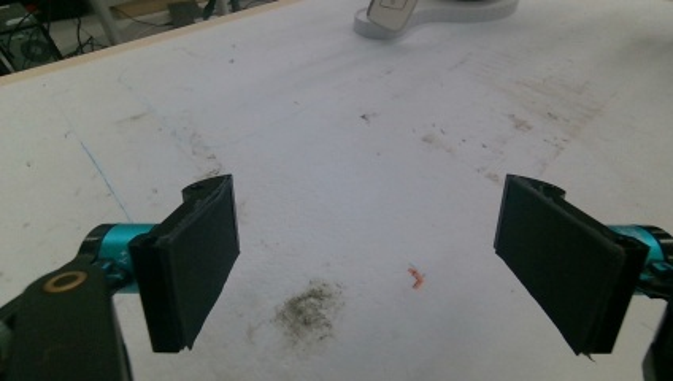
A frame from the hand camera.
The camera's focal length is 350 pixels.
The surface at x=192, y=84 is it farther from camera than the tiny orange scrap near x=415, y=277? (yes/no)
Yes

